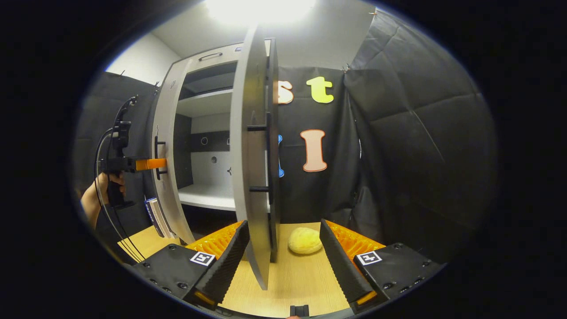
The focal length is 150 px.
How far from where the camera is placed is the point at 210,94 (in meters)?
0.40

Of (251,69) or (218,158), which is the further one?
(218,158)

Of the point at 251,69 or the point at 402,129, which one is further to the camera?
the point at 402,129

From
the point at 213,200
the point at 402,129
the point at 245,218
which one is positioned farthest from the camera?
the point at 213,200

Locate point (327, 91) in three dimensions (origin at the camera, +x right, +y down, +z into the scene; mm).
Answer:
(332, -585, 933)

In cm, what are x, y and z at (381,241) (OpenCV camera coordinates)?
(59.4, 56.2, 57.2)

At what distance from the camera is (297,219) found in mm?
955

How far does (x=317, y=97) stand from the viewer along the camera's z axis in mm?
934

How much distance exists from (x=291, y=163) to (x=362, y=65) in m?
0.87

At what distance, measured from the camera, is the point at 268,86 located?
388 mm

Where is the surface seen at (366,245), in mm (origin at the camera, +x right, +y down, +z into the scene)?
(64, 75, 77)

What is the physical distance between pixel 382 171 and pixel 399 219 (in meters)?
0.31

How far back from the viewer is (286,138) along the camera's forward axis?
0.92 meters

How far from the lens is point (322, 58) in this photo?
36.72 inches

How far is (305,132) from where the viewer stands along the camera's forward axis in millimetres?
930

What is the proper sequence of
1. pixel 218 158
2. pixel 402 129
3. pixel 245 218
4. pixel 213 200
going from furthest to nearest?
pixel 218 158
pixel 213 200
pixel 402 129
pixel 245 218

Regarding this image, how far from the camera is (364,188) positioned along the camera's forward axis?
852 mm

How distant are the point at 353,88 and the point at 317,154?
0.60m

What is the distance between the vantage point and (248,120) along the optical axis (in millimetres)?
193

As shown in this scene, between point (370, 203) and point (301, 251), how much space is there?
1.912 ft

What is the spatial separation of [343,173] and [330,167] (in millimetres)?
110

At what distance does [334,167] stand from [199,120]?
0.95 meters
